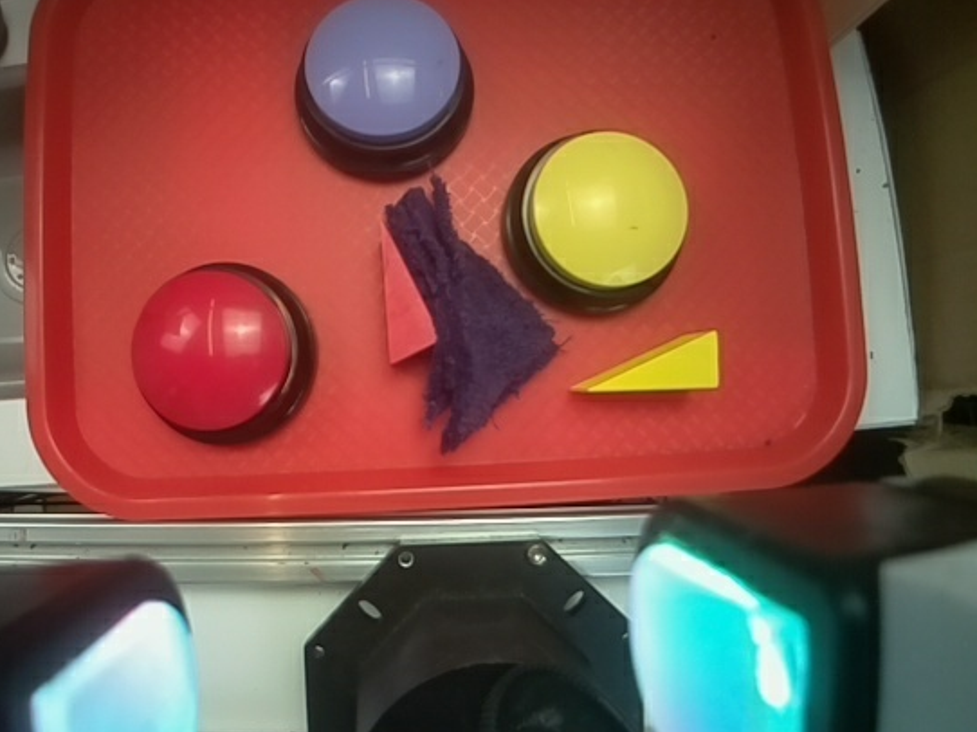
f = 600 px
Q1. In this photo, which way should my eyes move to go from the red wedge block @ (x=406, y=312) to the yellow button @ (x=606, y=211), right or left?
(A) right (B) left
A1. A

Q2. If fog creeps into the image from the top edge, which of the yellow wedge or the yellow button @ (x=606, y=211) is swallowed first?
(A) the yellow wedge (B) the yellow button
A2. B

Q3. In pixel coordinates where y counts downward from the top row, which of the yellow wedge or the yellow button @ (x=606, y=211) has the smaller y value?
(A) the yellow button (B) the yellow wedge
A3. A

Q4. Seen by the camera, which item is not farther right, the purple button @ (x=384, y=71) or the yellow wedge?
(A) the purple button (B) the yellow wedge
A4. A

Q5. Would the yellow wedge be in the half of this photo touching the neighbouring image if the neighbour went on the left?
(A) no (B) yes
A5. A

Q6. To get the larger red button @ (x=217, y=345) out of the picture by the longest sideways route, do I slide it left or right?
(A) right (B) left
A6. A

